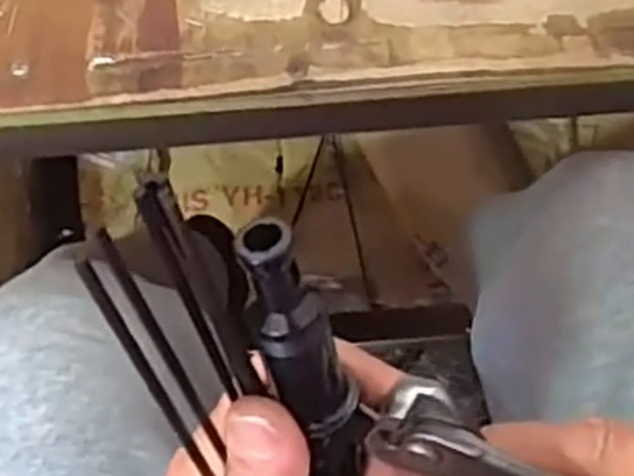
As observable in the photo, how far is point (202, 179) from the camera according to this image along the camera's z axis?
1.151 metres

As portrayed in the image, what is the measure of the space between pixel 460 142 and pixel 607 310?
0.560 metres

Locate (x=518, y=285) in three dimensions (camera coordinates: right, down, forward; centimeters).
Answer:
(10.5, 2.5, 47.2)

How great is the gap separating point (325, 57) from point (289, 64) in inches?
0.65

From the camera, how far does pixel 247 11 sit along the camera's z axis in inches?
16.50

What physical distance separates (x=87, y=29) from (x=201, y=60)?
0.057m

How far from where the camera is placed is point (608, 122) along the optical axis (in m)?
0.977

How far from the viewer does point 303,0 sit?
1.375 feet

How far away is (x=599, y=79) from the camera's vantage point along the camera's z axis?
1.309ft

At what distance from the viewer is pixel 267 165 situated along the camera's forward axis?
115.8 cm

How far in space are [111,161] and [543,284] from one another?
0.789 meters

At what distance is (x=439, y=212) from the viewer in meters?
1.009

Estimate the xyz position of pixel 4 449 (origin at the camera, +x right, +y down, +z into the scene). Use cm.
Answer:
(-13.8, 9.3, 41.9)

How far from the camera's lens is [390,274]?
3.644 feet

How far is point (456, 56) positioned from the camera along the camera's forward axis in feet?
1.322

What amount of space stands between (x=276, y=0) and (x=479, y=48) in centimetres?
9.8

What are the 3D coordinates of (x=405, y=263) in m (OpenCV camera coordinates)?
(0.108, 0.030, 1.099)
